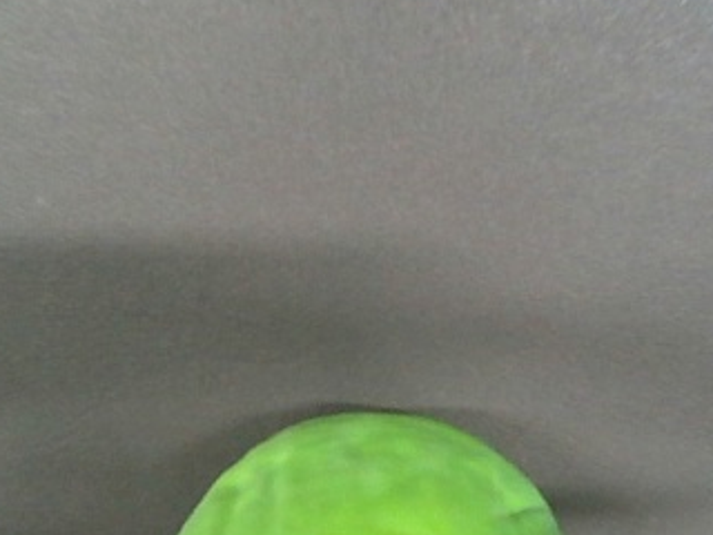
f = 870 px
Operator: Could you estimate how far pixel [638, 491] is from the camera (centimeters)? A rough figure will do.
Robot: 16 cm
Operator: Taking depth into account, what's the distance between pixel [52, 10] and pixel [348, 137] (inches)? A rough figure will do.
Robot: 2 in
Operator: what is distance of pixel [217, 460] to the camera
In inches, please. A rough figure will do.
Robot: 6 in
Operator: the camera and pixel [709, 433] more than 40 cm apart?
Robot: no
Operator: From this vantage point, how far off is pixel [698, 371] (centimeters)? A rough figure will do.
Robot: 16 cm
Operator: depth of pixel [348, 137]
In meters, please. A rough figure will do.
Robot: 0.15 m
